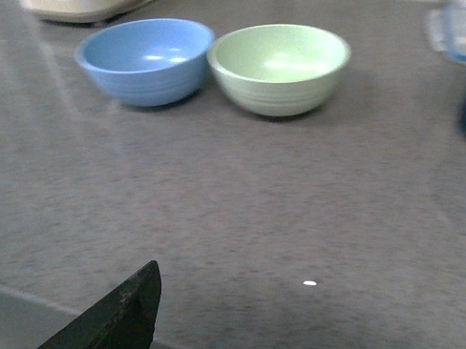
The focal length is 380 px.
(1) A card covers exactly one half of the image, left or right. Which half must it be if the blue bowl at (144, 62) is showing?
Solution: Right
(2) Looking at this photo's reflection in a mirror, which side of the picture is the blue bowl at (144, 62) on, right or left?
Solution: Right
